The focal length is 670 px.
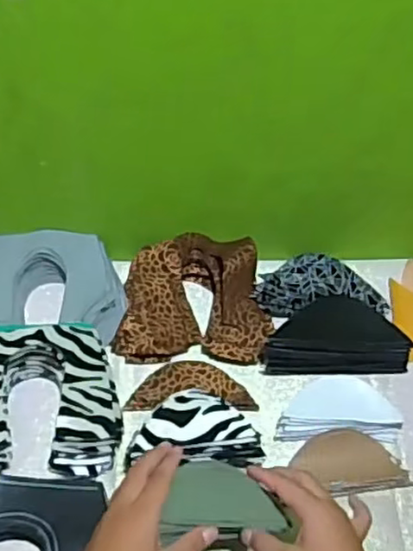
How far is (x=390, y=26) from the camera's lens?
53.2cm

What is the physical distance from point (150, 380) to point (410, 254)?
329mm

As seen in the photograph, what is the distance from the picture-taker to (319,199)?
0.688 metres

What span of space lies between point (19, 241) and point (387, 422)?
42.2cm

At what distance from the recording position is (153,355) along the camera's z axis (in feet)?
2.247

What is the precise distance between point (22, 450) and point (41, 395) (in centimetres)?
5.8

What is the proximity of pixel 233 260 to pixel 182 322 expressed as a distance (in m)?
0.085

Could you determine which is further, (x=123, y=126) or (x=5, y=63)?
(x=123, y=126)

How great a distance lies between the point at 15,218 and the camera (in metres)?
0.701

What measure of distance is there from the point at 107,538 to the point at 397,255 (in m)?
0.456

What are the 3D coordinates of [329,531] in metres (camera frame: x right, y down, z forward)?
(0.089, 0.187, 0.478)

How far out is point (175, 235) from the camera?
0.733m

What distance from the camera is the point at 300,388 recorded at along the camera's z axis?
674 mm

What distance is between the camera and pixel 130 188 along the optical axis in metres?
0.680

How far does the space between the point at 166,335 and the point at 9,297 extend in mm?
171

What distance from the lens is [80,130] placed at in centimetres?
60.4

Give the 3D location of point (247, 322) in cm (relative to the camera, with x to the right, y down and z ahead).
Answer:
(4.3, 5.0, 69.6)

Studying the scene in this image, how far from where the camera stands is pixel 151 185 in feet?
2.224

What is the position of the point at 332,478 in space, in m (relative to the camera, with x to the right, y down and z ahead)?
(0.118, 0.191, 0.621)
